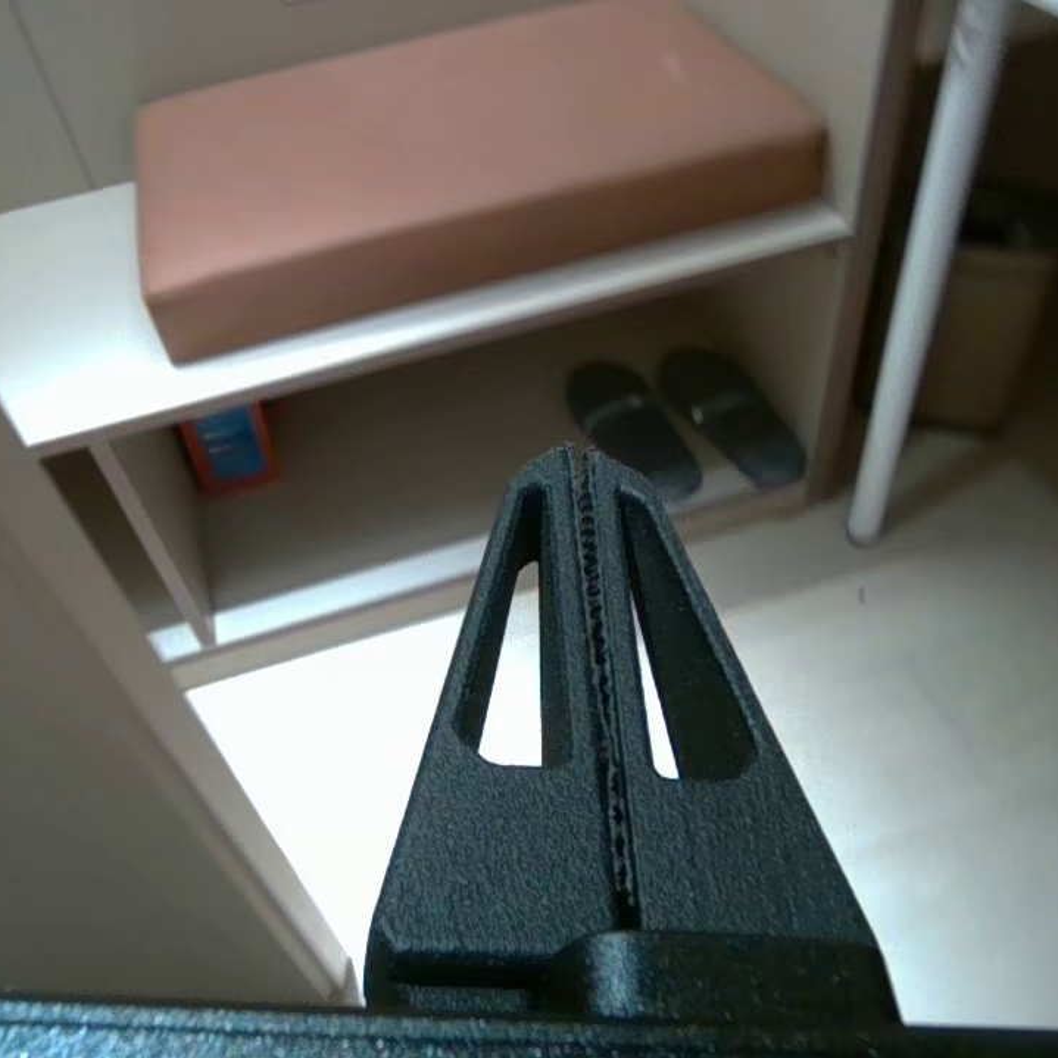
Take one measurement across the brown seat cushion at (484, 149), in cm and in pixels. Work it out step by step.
Real size ≈ 67.5 cm
Edges: (141, 239), (770, 75)
Apparent size = √((770 - 141)² + (239 - 75)²) = 650 px
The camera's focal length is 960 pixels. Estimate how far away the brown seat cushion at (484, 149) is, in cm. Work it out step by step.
Distance from the camera = focal length × real size / apparent size = 960 × 67.5 / 650 = 99.7 cm
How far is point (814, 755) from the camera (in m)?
1.060
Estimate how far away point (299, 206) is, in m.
0.929
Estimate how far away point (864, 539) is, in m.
1.231
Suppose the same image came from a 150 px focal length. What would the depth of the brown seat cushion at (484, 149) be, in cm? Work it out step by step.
Distance from the camera = focal length × real size / apparent size = 150 × 67.5 / 650 = 15.6 cm
